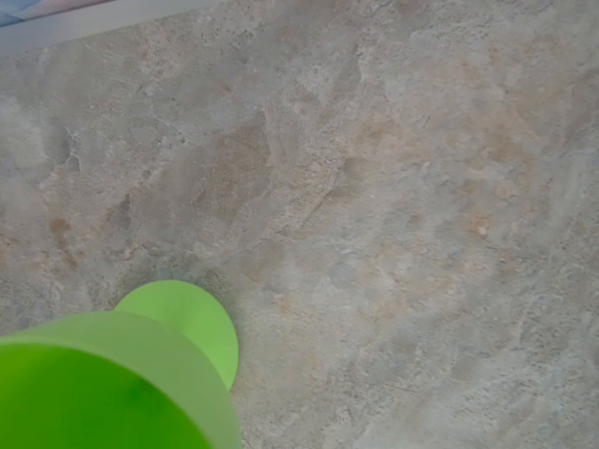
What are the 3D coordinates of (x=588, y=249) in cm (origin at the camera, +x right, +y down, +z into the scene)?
(15.8, 1.4, 27.6)

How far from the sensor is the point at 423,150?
0.900ft

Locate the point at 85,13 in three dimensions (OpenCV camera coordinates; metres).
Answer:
(-0.132, -0.120, 0.271)

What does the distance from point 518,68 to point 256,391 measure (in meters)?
0.23

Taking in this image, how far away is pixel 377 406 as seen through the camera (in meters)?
0.26

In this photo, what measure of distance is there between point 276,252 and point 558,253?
6.21 inches

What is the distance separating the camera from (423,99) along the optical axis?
277mm

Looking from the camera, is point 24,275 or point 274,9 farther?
point 274,9

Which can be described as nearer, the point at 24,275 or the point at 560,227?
the point at 24,275

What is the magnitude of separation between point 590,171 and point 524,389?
0.394 ft

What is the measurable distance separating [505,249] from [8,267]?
0.936ft

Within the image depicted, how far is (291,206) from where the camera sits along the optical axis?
0.26 m

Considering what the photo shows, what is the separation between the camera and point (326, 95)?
0.27 m

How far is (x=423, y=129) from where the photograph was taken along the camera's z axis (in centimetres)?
27.6

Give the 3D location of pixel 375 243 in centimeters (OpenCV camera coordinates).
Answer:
(4.0, 1.1, 26.6)

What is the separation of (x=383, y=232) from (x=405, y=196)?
0.02 meters

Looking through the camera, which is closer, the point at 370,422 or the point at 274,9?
the point at 370,422

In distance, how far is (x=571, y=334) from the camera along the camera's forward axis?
0.27 m

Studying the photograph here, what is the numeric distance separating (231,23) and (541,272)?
0.22 metres

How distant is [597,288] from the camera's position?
0.897 ft

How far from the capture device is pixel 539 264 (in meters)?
0.27
